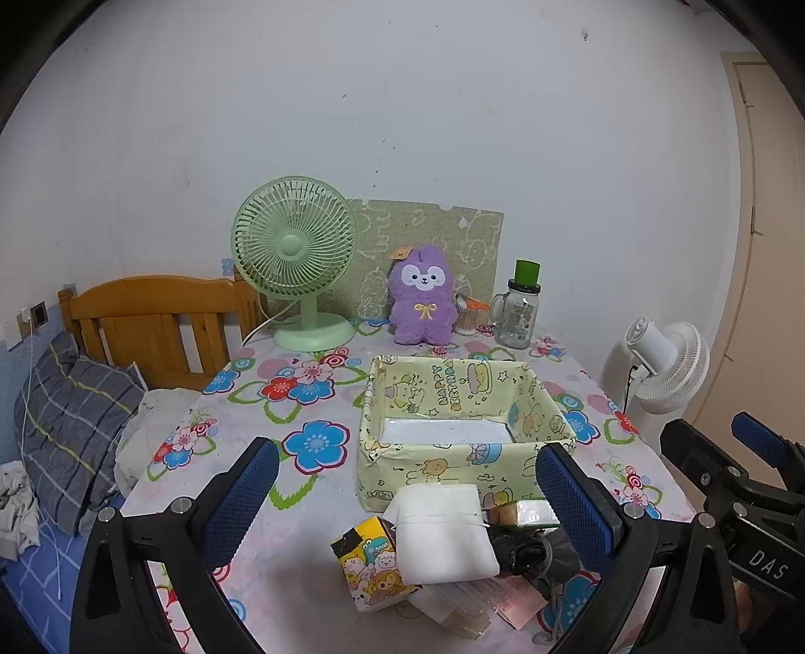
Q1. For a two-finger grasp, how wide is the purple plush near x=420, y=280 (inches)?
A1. roughly 5.0 inches

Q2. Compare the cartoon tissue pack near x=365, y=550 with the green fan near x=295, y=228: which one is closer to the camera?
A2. The cartoon tissue pack is closest.

